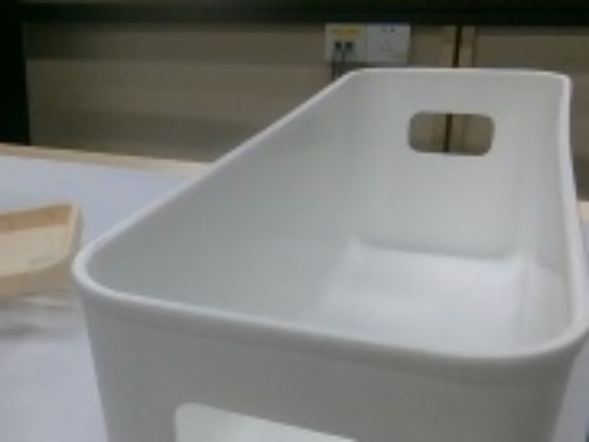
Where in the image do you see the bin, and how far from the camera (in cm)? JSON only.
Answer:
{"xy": [372, 368], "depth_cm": 11.9}

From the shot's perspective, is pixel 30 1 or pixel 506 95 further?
pixel 30 1

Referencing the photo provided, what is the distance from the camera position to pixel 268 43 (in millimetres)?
1601

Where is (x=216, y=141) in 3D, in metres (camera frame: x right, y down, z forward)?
(-0.193, -0.191, 1.723)

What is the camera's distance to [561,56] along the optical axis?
1465 mm

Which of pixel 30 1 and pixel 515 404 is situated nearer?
pixel 515 404

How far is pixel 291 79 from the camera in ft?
5.29

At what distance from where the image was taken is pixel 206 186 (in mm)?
205

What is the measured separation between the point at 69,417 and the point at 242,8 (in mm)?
1076

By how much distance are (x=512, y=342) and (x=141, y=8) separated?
1139 millimetres

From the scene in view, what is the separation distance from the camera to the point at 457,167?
0.38 metres

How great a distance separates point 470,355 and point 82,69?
179.5 centimetres

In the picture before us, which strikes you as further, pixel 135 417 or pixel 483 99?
pixel 483 99

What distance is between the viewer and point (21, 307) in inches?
12.74

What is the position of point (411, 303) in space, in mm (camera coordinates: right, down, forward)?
(53, 39, 336)

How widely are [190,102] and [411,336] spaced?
57.97 inches

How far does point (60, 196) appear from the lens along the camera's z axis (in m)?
0.48

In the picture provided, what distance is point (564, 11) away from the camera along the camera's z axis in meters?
1.10
